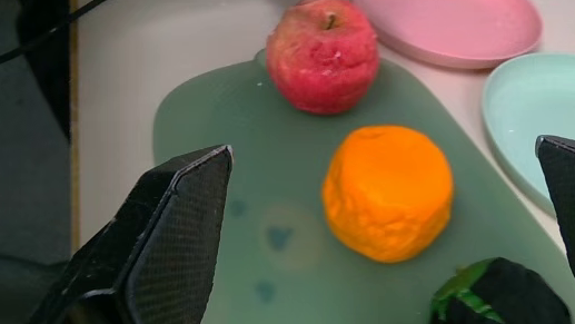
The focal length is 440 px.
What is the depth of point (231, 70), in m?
0.340
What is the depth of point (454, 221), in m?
0.270
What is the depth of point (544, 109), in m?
0.358
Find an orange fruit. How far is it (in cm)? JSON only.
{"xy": [387, 188], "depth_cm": 21.3}
